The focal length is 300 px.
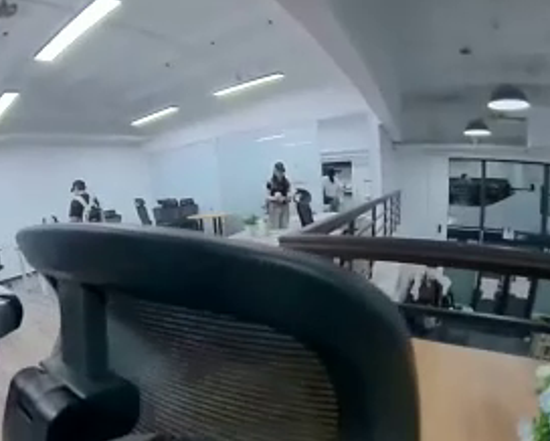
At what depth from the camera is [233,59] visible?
549.2 cm

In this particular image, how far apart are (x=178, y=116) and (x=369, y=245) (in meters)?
5.761

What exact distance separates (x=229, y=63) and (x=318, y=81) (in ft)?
5.308

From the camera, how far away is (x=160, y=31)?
4.086 m

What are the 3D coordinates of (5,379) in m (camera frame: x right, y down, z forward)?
(-2.038, 1.187, 1.523)

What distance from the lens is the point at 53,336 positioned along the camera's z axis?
228.2 centimetres

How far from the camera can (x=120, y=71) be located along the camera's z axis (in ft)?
15.958

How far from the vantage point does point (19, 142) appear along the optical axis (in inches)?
174.80

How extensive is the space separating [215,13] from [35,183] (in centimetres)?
431.4

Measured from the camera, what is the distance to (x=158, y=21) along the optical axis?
3.823 metres

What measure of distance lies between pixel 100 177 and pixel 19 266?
8.114 feet

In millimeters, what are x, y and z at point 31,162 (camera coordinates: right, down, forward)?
(-4443, -1337, 4636)

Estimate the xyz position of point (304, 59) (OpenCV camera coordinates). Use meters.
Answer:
(0.615, -2.814, 5.466)

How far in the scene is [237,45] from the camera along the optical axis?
5.034 m

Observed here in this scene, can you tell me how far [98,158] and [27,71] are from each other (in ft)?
7.539

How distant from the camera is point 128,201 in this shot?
5959mm

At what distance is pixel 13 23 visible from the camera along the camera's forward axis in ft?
8.598
